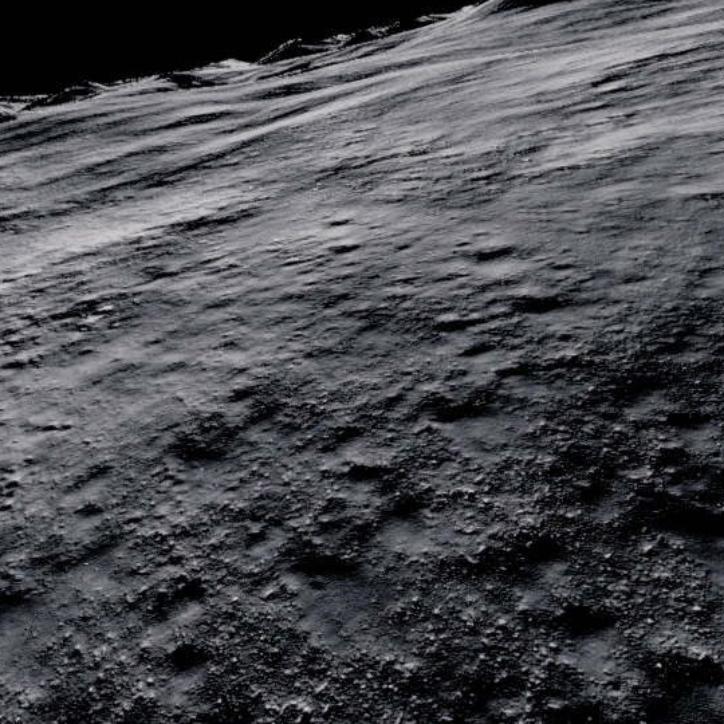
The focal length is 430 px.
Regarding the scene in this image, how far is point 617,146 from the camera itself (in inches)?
712

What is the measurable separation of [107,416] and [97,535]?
3875 mm

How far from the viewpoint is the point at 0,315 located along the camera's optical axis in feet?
60.9

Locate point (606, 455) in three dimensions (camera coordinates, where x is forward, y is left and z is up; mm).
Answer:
(7730, -4255, -1651)

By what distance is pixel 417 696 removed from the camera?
218 inches

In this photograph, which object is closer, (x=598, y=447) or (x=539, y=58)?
(x=598, y=447)

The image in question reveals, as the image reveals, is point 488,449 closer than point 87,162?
Yes

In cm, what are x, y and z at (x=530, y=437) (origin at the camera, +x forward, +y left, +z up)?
(828, -316, -145)

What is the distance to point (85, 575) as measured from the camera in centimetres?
745

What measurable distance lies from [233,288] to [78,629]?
38.7 ft

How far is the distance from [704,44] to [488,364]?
121 feet

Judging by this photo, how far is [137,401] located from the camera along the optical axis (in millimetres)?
11333

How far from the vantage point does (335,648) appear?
6.09 metres

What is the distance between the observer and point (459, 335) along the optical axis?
36.1ft

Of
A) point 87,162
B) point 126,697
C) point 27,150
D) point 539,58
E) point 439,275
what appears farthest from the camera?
point 27,150

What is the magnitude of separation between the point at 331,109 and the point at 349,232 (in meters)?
35.1

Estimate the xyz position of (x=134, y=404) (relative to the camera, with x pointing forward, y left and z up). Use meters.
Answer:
(11.26, 6.20, -1.16)

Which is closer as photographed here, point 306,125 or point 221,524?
point 221,524

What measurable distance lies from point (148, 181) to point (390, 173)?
2619cm

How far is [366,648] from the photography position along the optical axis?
603cm

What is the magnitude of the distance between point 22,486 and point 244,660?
7.25 metres

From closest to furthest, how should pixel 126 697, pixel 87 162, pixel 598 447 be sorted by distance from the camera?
pixel 126 697
pixel 598 447
pixel 87 162

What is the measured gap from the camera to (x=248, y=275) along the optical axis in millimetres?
16756
